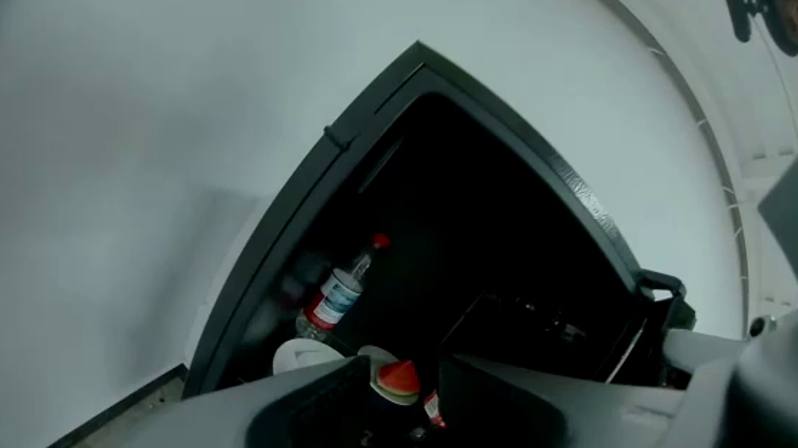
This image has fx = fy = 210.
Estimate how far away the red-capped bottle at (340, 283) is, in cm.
32.7
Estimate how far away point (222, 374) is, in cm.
14.8
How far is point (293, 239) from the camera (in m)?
0.141
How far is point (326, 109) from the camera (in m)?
0.473
